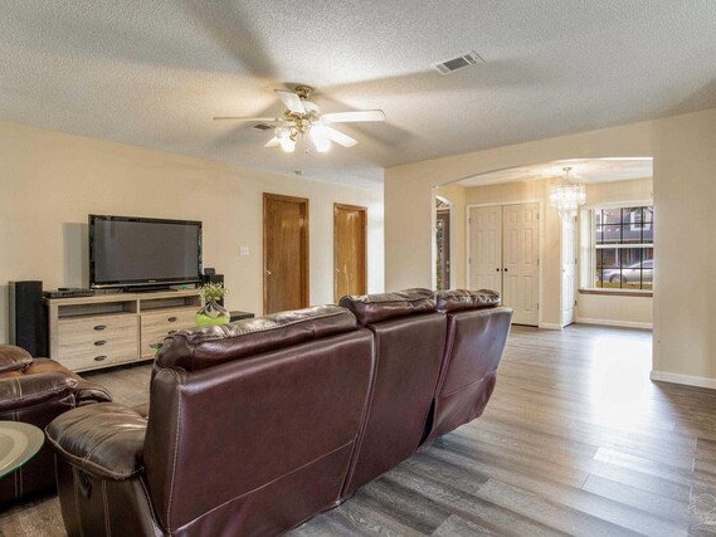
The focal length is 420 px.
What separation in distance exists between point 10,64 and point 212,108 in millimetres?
1299

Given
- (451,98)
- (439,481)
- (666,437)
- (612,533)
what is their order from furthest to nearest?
(451,98) → (666,437) → (439,481) → (612,533)

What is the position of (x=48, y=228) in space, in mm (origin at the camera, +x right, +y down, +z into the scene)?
(-3033, -395, 4092)

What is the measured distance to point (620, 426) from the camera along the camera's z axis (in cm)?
278

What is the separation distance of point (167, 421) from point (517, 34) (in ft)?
8.36

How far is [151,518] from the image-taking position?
1202mm

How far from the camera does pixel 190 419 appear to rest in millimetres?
1117

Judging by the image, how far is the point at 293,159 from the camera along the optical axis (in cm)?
529

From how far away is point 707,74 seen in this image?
2886 mm

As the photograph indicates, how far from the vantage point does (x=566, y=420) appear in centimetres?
289

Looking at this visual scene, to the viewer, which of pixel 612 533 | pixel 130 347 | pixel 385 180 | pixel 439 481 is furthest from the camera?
pixel 385 180

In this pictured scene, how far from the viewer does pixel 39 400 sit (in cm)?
182

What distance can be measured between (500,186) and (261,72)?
5182 millimetres

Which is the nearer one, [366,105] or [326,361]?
[326,361]

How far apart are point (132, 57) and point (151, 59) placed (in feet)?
0.35

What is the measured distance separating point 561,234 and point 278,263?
4374 millimetres

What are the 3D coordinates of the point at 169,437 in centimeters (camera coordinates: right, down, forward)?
(-50, 45, 111)

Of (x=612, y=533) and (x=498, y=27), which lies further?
(x=498, y=27)

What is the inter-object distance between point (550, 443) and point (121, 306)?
4.27 metres

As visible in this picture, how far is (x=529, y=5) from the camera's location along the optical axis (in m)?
2.08

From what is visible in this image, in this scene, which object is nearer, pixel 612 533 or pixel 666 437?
pixel 612 533

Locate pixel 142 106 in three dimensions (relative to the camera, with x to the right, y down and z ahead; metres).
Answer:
(-1.77, -1.34, 3.44)

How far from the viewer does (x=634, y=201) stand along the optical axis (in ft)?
21.5
